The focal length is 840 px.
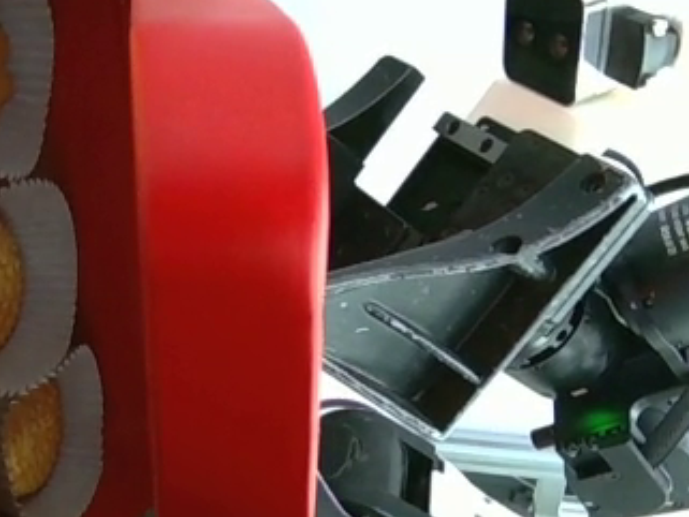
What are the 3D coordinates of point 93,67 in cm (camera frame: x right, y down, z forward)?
(-8.3, -6.3, 27.7)

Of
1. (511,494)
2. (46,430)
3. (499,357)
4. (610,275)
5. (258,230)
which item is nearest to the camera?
(258,230)

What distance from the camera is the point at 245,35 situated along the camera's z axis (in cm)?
6.1

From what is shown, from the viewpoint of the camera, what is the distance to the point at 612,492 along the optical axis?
38.4cm

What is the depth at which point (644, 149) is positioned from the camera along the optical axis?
2.158 ft

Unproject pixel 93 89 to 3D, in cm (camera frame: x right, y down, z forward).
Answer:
(-8.4, -5.7, 28.0)

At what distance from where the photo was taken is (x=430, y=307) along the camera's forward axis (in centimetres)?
26.5

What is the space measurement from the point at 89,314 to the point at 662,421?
0.811ft

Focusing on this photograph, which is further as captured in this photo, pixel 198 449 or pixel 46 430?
pixel 46 430

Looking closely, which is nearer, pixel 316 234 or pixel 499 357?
pixel 316 234

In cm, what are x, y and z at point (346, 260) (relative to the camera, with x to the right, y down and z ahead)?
(0.0, 0.1, 33.2)

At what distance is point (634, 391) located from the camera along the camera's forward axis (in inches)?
14.52

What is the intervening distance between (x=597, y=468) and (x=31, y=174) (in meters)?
0.268

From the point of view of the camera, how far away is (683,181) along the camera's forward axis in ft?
1.179

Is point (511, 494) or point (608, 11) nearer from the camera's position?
point (608, 11)

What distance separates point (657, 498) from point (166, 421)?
0.373m

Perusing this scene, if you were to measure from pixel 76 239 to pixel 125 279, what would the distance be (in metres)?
0.024

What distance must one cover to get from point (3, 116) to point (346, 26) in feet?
1.357

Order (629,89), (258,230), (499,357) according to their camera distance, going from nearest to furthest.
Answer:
(258,230)
(499,357)
(629,89)

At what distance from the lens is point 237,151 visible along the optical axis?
0.055m

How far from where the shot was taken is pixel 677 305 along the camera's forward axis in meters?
0.339

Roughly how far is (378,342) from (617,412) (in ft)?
0.513

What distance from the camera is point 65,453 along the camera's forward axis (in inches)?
12.43
